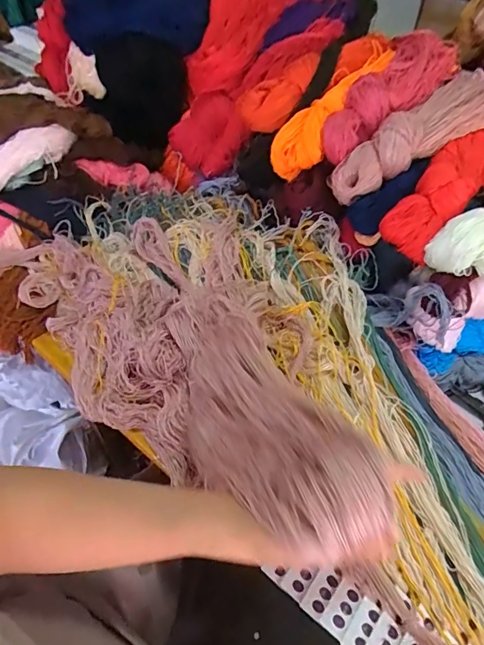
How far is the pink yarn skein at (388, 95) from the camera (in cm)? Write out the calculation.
Edge pixels: (323, 152), (451, 43)
Physical size ≈ 23.0 cm
Apparent size = √((451 - 323)² + (152 - 43)²) = 168 px
Focal length ≈ 440 px
Distance from the camera = focal length × physical size / apparent size = 440 × 23.0 / 168 = 60.2 cm
